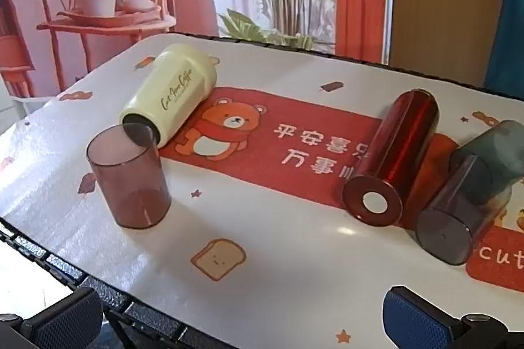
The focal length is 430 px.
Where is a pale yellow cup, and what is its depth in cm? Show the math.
Location: (170, 93)
Edges: (147, 76), (195, 107)
Size in pixels = sqrt((195 - 147)^2 + (107 - 76)^2) = 57 px
Physical size: about 7.4 cm
Depth = focal length * physical size / size in pixels = 430 * 7.4 / 57 = 55.8 cm
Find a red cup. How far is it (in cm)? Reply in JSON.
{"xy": [393, 161], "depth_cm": 39.8}
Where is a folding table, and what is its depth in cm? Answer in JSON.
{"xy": [275, 294], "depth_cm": 36.7}
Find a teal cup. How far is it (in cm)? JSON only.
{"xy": [502, 148], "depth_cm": 40.0}
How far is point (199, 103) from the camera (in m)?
0.562
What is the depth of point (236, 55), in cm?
71.2
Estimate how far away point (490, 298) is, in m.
0.335
